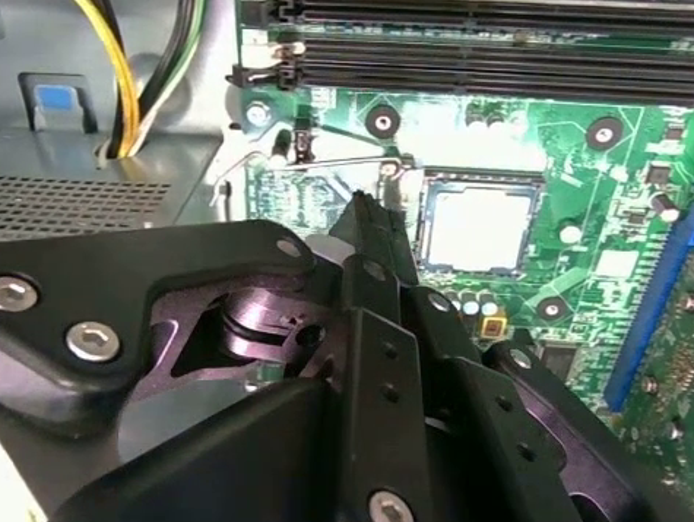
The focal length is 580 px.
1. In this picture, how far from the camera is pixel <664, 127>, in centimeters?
19.8 centimeters
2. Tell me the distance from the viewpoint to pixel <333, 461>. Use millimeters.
70 millimeters
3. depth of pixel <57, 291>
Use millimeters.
75 millimeters
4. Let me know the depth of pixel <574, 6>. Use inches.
6.7 inches
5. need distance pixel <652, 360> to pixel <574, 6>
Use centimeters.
13.9 centimeters
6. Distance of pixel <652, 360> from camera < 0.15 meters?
no
